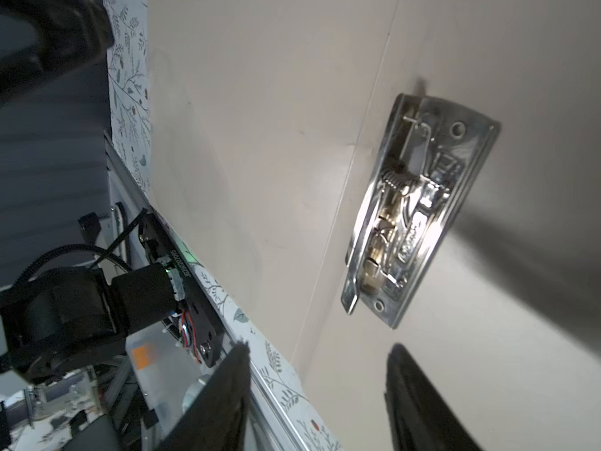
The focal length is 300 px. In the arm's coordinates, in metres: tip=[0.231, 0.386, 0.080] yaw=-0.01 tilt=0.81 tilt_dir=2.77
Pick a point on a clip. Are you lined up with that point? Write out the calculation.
Clip: at (411, 207)
Spot straight below the gripper: (412, 284)
Gap right in the picture ≈ -0.001 m
Gap up in the picture ≈ 0.034 m
Picture right, in the arm's axes = (cos(yaw), sin(yaw)) = (cos(-0.01), sin(-0.01)) = (1.000, -0.010)
Picture up, in the arm's axes = (-sin(yaw), cos(yaw)) = (0.010, 1.000)
Move = gap right × picture right + gap up × picture up = -0.001 × (1.000, -0.010) + 0.034 × (0.010, 1.000) = (-0.001, 0.034) m
Target = tip + move = (0.231, 0.386) + (-0.001, 0.034) = (0.230, 0.420) m
Distance to move = √((-0.001)² + 0.034²) = 0.034 m
Lined up (within 0.02 m)? 0.034 ≥ 0.02, so no
